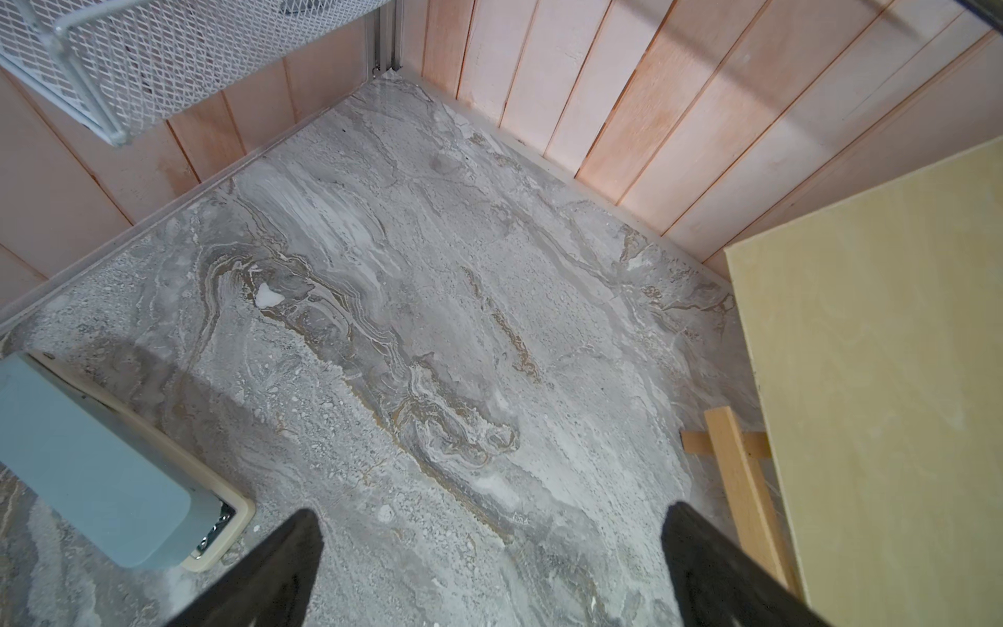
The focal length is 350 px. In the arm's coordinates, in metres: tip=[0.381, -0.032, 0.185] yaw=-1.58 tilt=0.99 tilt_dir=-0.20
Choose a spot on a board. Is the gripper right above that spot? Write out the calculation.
Board: at (879, 381)
Going straight down, the gripper lands at: (424, 520)
Gap right in the image ≈ 0.249 m
Gap up in the image ≈ 0.068 m
Image right, in the arm's axes = (cos(yaw), sin(yaw)) = (cos(-1.58), sin(-1.58)) = (-0.009, -1.000)
Image up, in the arm's axes = (-sin(yaw), cos(yaw)) = (1.000, -0.009)
Move = gap right × image right + gap up × image up = 0.249 × (-0.009, -1.000) + 0.068 × (1.000, -0.009) = (0.066, -0.250) m
New position = tip + move = (0.381, -0.032) + (0.066, -0.250) = (0.447, -0.282) m
Distance to move = √(0.066² + (-0.250)²) = 0.259 m
Lined up (within 0.02 m)? 0.259 ≥ 0.02, so no
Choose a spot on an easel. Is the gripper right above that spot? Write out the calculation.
Easel: at (733, 467)
Going straight down, the gripper lands at: (424, 520)
Gap right in the image ≈ 0.211 m
Gap up in the image ≈ 0.031 m
Image right, in the arm's axes = (cos(yaw), sin(yaw)) = (cos(-1.58), sin(-1.58)) = (-0.009, -1.000)
Image up, in the arm's axes = (-sin(yaw), cos(yaw)) = (1.000, -0.009)
Move = gap right × image right + gap up × image up = 0.211 × (-0.009, -1.000) + 0.031 × (1.000, -0.009) = (0.029, -0.211) m
New position = tip + move = (0.381, -0.032) + (0.029, -0.211) = (0.410, -0.243) m
Distance to move = √(0.029² + (-0.211)²) = 0.213 m
Lined up (within 0.02 m)? 0.213 ≥ 0.02, so no
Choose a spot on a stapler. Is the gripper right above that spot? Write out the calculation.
Stapler: at (93, 461)
Going straight down, the gripper lands at: (424, 520)
Gap right in the image ≈ -0.163 m
Gap up in the image ≈ 0.022 m
Image right, in the arm's axes = (cos(yaw), sin(yaw)) = (cos(-1.58), sin(-1.58)) = (-0.009, -1.000)
Image up, in the arm's axes = (-sin(yaw), cos(yaw)) = (1.000, -0.009)
Move = gap right × image right + gap up × image up = -0.163 × (-0.009, -1.000) + 0.022 × (1.000, -0.009) = (0.023, 0.163) m
New position = tip + move = (0.381, -0.032) + (0.023, 0.163) = (0.404, 0.131) m
Distance to move = √(0.023² + 0.163²) = 0.165 m
Lined up (within 0.02 m)? 0.165 ≥ 0.02, so no
